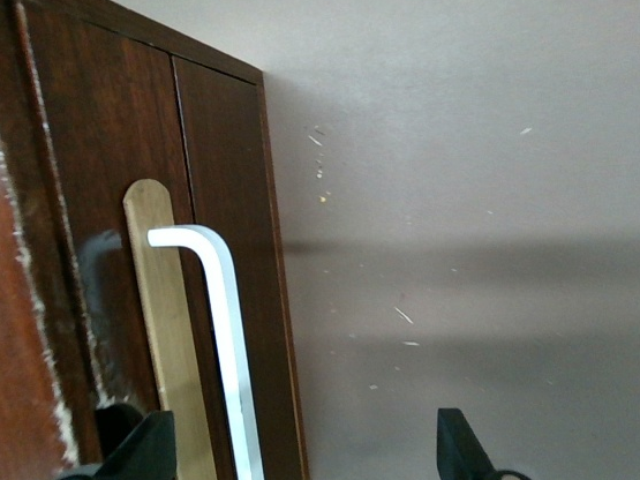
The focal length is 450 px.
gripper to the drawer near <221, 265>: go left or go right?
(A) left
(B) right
(A)
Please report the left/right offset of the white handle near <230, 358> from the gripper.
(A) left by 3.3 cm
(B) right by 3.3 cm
(A)
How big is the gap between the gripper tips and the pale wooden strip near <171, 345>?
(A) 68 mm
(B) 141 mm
(A)
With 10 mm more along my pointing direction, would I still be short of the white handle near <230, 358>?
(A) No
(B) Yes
(B)
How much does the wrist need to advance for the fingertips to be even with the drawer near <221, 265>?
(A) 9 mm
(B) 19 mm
(B)
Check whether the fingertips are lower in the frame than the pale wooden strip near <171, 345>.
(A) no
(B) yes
(B)
